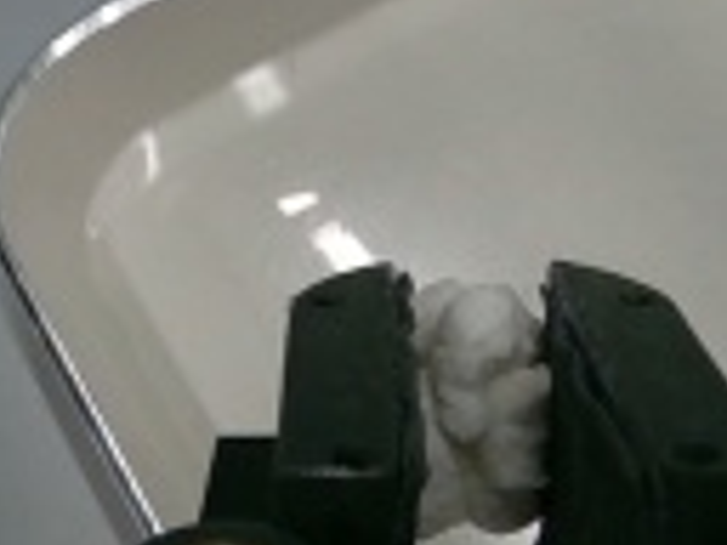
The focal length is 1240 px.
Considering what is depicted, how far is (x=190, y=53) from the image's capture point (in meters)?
0.181

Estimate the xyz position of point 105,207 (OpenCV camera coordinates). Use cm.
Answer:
(-3.6, -0.9, 17.4)

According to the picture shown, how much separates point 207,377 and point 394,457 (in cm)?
8.3

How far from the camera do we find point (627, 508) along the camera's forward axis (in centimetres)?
7.6

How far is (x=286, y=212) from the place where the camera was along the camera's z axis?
0.558 ft

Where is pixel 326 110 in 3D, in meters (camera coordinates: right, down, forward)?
(-0.005, -0.023, 0.179)

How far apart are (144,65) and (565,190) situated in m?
0.063

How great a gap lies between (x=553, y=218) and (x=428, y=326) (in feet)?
0.220

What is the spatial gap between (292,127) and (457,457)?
0.307 ft

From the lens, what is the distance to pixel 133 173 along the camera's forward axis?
177mm

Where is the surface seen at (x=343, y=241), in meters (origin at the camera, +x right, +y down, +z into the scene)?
(-0.003, -0.004, 0.166)

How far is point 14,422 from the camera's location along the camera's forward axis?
159mm

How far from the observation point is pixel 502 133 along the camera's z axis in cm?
17.3

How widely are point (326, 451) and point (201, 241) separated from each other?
0.096 m

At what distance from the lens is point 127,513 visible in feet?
0.481

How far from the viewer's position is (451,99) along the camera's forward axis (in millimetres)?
178

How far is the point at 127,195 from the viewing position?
0.175m

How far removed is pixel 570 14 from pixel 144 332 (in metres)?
0.078
